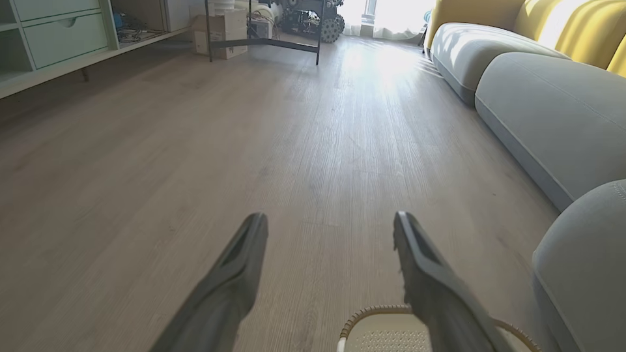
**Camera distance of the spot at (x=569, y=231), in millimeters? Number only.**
533

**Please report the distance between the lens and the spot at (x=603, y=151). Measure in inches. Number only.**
30.3

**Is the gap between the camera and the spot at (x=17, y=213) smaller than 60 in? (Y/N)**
Y

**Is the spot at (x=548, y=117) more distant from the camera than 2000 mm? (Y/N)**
N

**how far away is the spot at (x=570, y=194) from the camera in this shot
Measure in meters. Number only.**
0.861

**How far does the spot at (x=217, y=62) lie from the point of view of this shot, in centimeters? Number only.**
218.8

